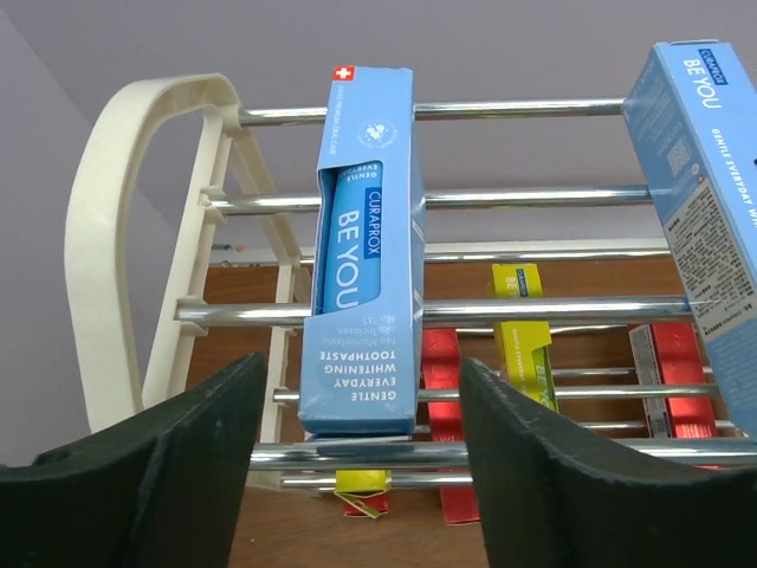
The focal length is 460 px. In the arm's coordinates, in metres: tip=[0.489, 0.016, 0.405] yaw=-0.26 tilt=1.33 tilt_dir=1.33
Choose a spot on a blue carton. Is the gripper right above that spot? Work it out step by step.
Blue carton: pixel (363, 328)
Where the gripper would land: (360, 364)
Offset right in the image ≈ 0.001 m
Offset up in the image ≈ 0.013 m
Image right, in the arm's axes = (cos(yaw), sin(yaw)) = (cos(-0.26), sin(-0.26)) = (0.966, -0.257)
Image up, in the arm's axes = (-sin(yaw), cos(yaw)) = (0.257, 0.966)
Move = offset right * image right + offset up * image up = 0.001 * (0.966, -0.257) + 0.013 * (0.257, 0.966) = (0.004, 0.012) m
Goal = tip + move = (0.489, 0.016) + (0.004, 0.012) = (0.493, 0.028) m
Distance to move = sqrt(0.004^2 + 0.012^2) = 0.013 m
Lined up (within 0.02 m)? 0.013 < 0.02, so yes
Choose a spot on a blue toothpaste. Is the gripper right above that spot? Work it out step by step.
Blue toothpaste: pixel (353, 251)
Where the gripper would land: (360, 364)
Offset right in the image ≈ -0.005 m
Offset up in the image ≈ 0.044 m
Image right, in the arm's axes = (cos(yaw), sin(yaw)) = (cos(-0.26), sin(-0.26)) = (0.966, -0.257)
Image up, in the arm's axes = (-sin(yaw), cos(yaw)) = (0.257, 0.966)
Move = offset right * image right + offset up * image up = -0.005 * (0.966, -0.257) + 0.044 * (0.257, 0.966) = (0.006, 0.044) m
Goal = tip + move = (0.489, 0.016) + (0.006, 0.044) = (0.495, 0.060) m
Distance to move = sqrt(0.006^2 + 0.044^2) = 0.044 m
Lined up (within 0.02 m)? 0.044 >= 0.02, so no
